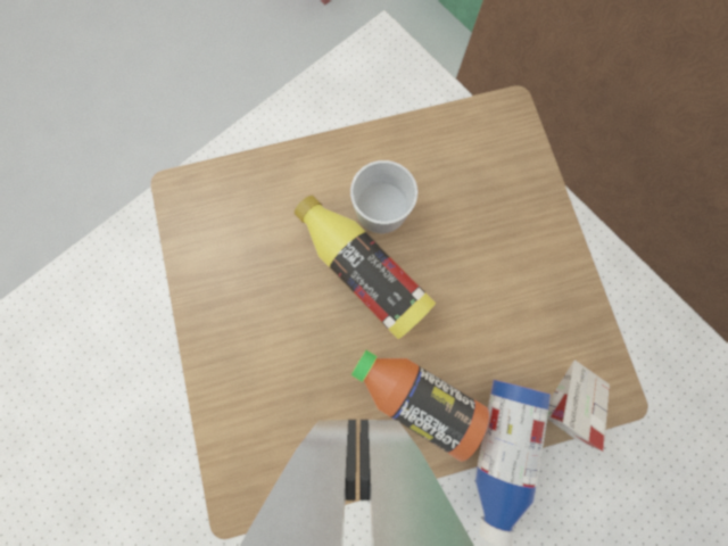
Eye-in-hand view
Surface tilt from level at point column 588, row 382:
34°
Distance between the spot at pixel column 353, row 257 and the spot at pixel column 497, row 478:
24.6 cm
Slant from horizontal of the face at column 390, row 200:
0°
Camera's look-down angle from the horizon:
80°
